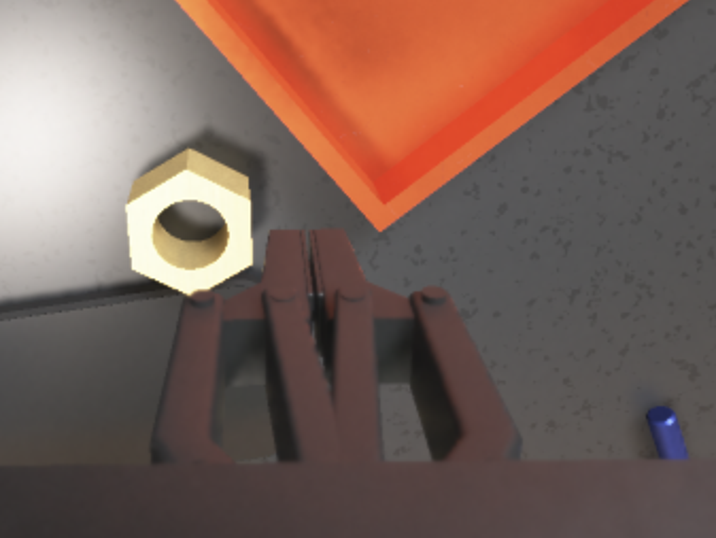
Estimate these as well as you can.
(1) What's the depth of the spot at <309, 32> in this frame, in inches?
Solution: 9.4
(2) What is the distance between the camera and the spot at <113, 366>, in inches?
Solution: 10.9
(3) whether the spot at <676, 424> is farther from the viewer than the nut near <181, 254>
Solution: yes
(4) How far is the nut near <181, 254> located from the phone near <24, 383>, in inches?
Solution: 3.1
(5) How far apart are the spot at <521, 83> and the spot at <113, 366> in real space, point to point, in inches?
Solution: 6.6
